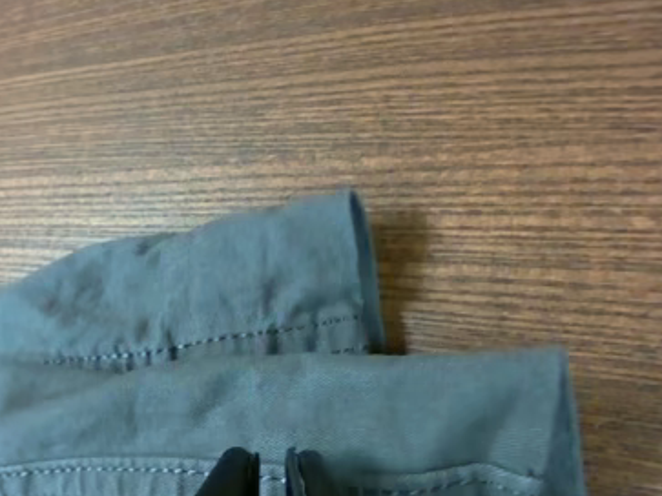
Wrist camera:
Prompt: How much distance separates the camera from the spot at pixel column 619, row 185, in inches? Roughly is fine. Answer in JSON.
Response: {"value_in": 5}

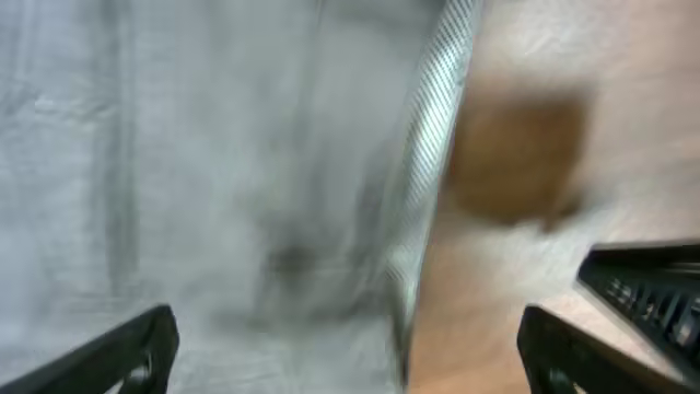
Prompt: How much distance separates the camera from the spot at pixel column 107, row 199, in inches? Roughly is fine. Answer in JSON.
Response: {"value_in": 6}

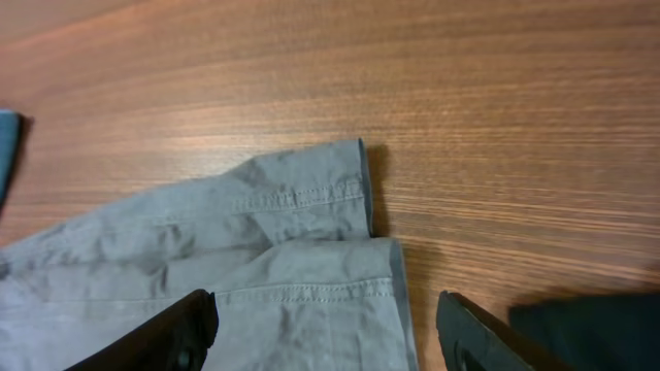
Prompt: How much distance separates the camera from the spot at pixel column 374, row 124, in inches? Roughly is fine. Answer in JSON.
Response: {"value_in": 9}

